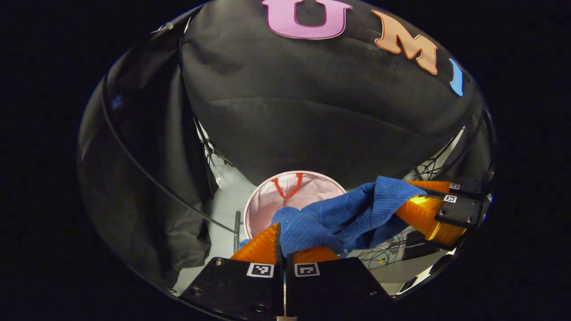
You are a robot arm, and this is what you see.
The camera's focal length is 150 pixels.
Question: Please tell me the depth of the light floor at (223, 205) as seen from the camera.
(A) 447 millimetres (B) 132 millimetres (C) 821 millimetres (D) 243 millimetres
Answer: C

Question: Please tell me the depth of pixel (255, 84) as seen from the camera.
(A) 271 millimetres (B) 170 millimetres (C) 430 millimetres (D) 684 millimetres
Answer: C

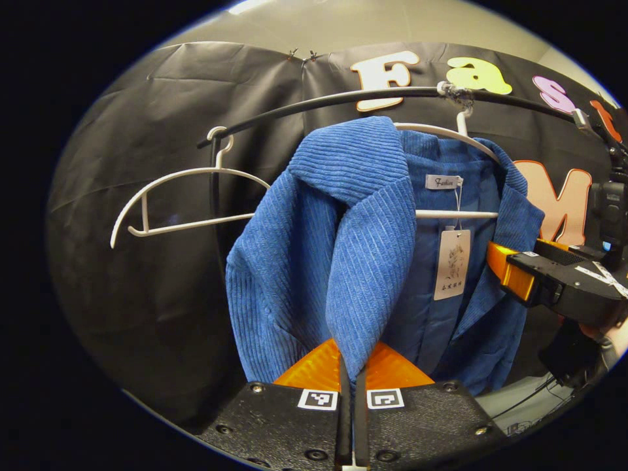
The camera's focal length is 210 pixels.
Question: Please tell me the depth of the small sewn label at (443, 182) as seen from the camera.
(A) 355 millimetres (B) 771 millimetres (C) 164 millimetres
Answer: C

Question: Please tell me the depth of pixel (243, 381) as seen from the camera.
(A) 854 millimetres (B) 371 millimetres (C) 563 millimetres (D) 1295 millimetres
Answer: C

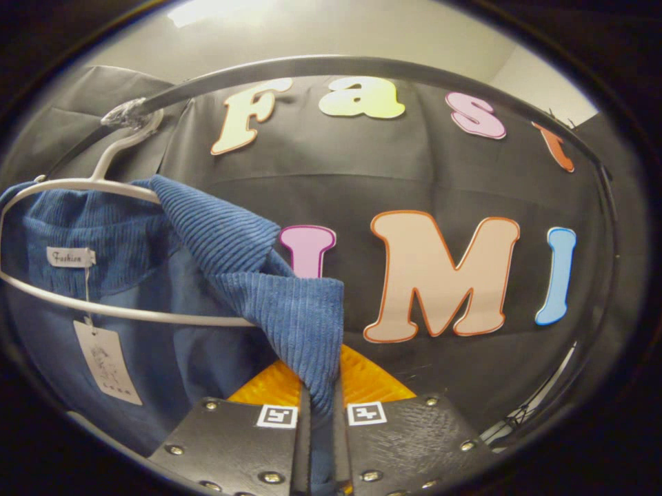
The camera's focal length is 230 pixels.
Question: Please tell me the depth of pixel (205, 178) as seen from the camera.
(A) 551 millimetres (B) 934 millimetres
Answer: A

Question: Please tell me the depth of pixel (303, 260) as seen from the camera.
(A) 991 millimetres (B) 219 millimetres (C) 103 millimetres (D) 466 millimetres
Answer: D

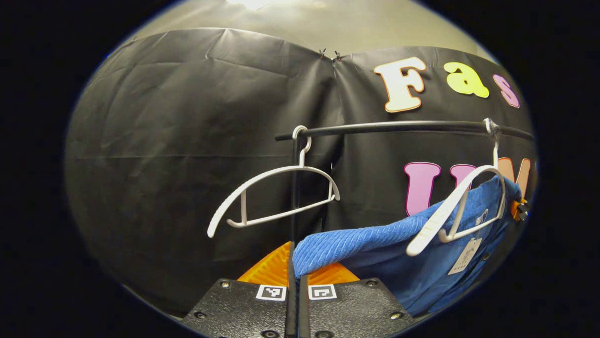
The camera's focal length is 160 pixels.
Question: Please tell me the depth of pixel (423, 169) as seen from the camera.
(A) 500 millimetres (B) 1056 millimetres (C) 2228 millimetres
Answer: A

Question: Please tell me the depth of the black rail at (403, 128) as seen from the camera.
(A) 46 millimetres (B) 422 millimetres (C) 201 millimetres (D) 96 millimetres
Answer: C

